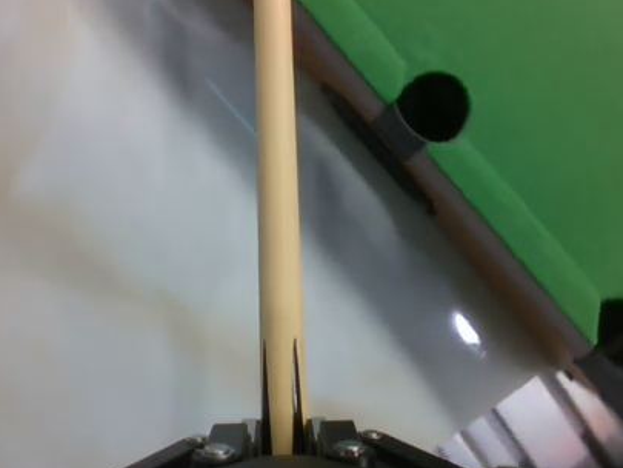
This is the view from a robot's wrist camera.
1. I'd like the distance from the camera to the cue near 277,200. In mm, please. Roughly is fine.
166 mm.
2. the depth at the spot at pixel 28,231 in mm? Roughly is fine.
384 mm.
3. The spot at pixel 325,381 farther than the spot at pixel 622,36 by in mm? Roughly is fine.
63 mm.
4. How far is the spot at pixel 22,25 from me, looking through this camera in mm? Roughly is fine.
374 mm.
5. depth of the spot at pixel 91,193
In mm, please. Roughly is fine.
385 mm.
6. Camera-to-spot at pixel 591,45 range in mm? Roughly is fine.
341 mm.
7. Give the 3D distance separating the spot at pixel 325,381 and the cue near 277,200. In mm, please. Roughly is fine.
256 mm.
